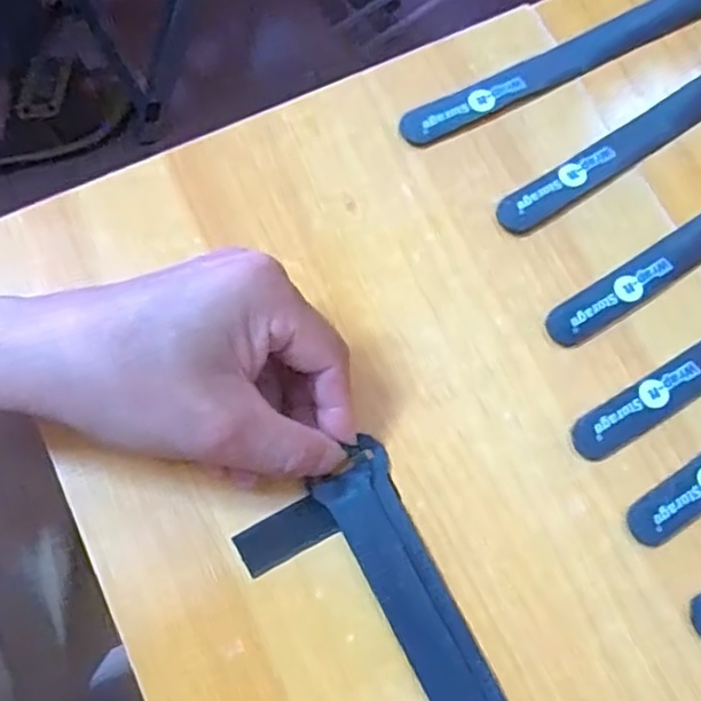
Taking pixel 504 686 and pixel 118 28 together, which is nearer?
pixel 504 686

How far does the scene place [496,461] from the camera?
0.30 metres

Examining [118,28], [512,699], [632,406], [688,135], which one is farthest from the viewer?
[118,28]

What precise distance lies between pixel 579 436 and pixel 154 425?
176 millimetres

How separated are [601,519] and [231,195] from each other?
22.3 centimetres

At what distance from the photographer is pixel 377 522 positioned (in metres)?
0.30

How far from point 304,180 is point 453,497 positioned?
165 millimetres

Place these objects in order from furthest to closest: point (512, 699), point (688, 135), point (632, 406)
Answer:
point (688, 135) → point (632, 406) → point (512, 699)

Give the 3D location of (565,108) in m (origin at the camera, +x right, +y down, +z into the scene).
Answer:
(0.106, -0.120, 0.356)

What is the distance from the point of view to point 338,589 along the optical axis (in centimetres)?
29.0

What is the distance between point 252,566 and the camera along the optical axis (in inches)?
11.59

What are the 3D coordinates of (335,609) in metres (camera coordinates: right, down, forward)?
(-0.006, 0.106, 0.287)

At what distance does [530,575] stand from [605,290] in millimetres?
133

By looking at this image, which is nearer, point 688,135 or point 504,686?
point 504,686

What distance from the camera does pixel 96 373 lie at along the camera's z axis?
0.802ft

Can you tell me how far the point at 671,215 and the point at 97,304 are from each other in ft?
0.85

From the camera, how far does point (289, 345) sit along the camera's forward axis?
267 mm

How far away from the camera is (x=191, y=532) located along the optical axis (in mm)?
299

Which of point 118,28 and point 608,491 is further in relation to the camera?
point 118,28

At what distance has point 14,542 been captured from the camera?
1.233 feet

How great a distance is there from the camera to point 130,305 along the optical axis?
0.25m

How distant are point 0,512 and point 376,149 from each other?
0.849 ft

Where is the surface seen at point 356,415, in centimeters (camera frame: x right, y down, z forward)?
(0.3, 2.8, 31.0)
